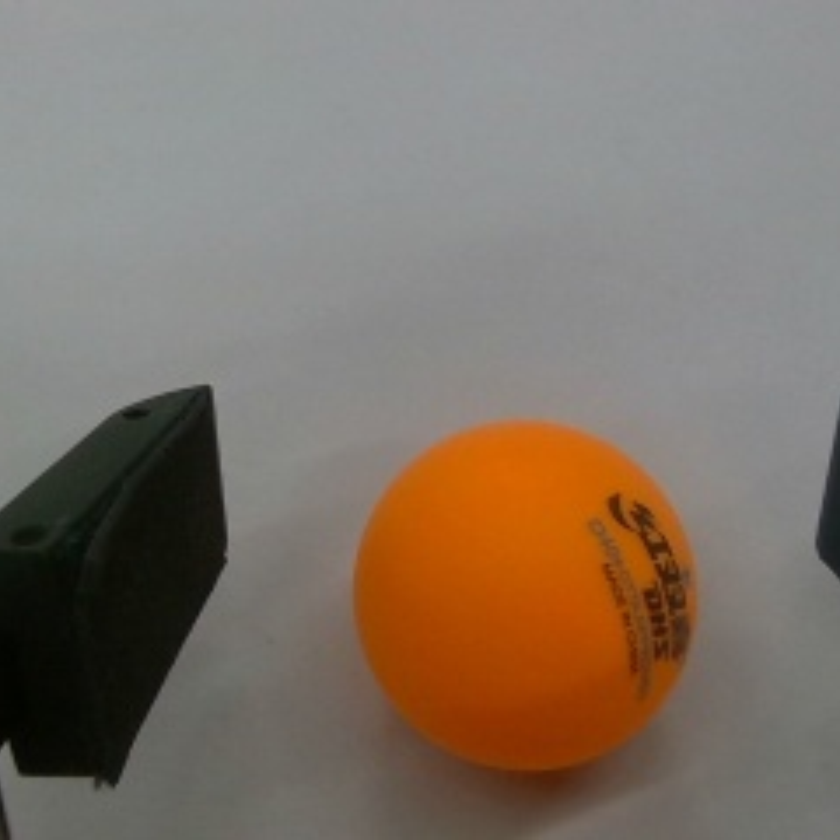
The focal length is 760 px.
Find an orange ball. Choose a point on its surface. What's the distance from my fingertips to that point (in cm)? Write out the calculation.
Where the fingertips would meet: pixel (512, 433), depth ≈ 11.2 cm
Orange ball: pixel (523, 593), depth ≈ 7.5 cm
Ahead = object depth - fingertip depth = 7.5 - 11.2 = -3.7 cm
Right of the fingertips ≈ -0.2 cm
Down from the fingertips ≈ 1.5 cm
Distance = sqrt(ahead^2 + right^2 + down^2) = sqrt((-3.7)^2 + (-0.2)^2 + 1.5^2) = 4.0 cm
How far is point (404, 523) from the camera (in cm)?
8.3
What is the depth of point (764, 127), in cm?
17.8
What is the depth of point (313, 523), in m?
0.12
